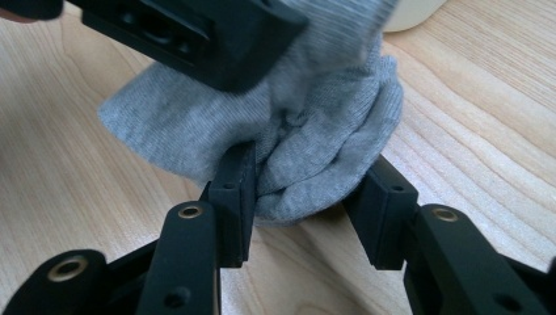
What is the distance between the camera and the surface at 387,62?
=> Roughly 3.2 inches.
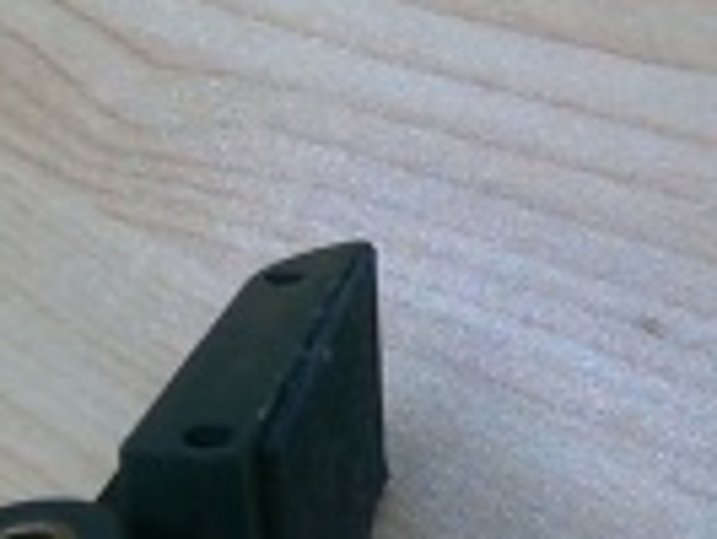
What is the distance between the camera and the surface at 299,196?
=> Roughly 4.9 inches.
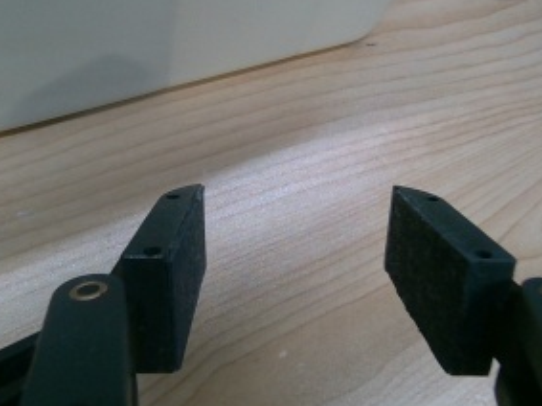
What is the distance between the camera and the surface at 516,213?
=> Roughly 6.6 inches.
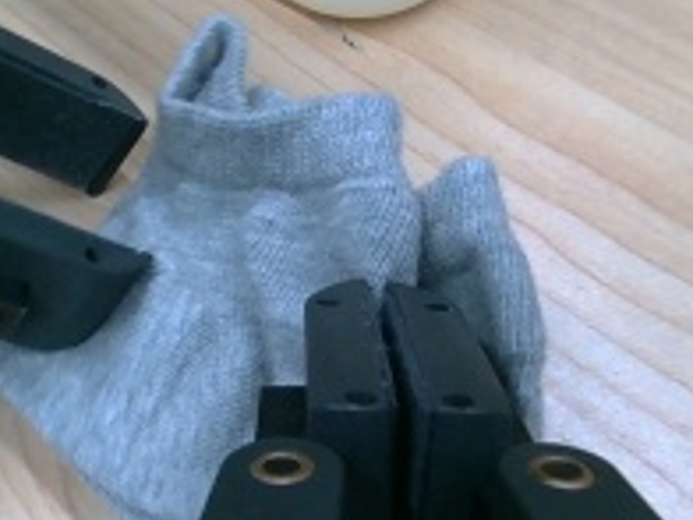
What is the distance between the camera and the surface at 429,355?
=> Roughly 3.4 inches.
